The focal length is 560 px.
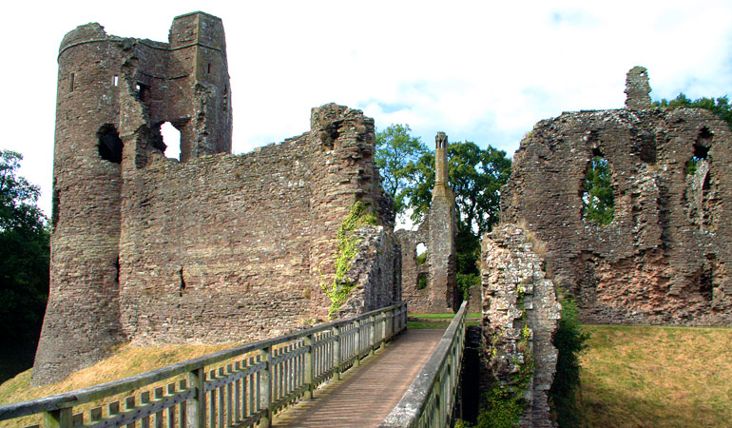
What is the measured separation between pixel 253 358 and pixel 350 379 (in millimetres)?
2508

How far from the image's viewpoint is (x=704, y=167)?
22250mm

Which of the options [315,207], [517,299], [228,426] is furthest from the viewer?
[315,207]

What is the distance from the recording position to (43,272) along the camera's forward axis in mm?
28422

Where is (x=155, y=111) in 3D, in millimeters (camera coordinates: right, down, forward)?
(-7639, -3707, 20469)

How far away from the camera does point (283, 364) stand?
5.96 m

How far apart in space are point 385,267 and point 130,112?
37.6 feet

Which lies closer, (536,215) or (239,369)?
(239,369)

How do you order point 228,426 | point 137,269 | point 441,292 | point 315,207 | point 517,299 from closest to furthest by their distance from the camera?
point 228,426
point 517,299
point 315,207
point 137,269
point 441,292

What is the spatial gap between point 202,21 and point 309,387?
60.1ft

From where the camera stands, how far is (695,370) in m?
14.2

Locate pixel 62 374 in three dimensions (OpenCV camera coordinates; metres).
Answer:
(-9.88, 5.21, 18.36)

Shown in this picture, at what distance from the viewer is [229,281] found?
1670cm

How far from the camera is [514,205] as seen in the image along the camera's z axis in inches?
773

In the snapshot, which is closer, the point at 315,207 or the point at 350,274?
the point at 350,274

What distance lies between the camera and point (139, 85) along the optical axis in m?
20.3

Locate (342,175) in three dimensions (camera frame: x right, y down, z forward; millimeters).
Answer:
(-553, -914, 13391)

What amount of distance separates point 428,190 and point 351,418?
34.2 meters

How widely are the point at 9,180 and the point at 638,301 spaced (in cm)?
3091

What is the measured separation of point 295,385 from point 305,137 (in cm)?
1027

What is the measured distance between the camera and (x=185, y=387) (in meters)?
4.20

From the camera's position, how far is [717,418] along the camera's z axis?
12195mm

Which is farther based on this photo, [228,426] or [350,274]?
[350,274]
